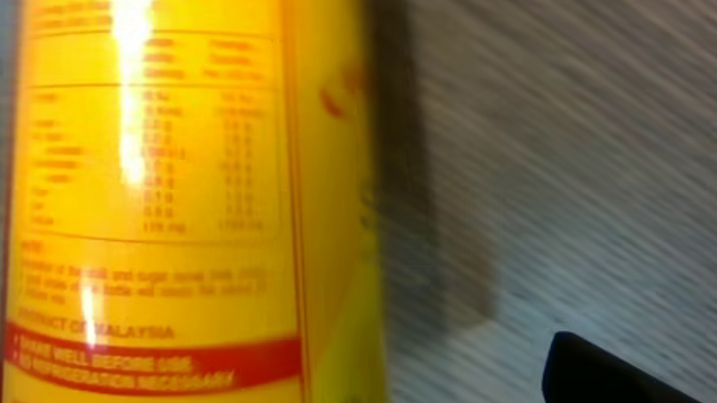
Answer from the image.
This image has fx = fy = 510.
Am I right that pixel 60,132 is closer to the camera than pixel 607,116, or not?
yes
Is pixel 620,98 farther from the camera than pixel 367,184, or is it the other way around?
pixel 620,98
What's the distance from my viewpoint to pixel 700,22? Roughly is fine.
11 centimetres
how far apart pixel 689,353 and pixel 607,116
Roughly is fine.
6 centimetres
What depth does the camera see pixel 689,353 at? Roughly is fine.
13 centimetres
What distance is pixel 658,242 from the camera at? Roughly is fine.
12 centimetres
How far do you reckon pixel 620,98 is from pixel 658,242? Roughly is fine.
3 centimetres
